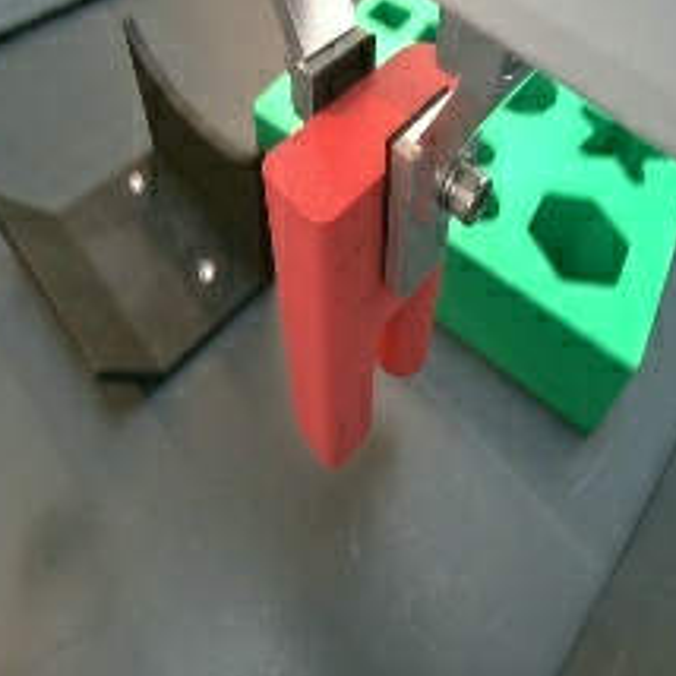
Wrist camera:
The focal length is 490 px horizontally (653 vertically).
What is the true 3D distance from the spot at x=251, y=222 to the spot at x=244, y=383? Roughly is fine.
7 centimeters
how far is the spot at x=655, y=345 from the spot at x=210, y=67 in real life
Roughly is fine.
35 centimeters
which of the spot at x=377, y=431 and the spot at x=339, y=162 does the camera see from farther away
the spot at x=377, y=431
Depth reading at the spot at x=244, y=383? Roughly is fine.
27 centimeters
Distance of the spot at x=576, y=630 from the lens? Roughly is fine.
22 centimeters
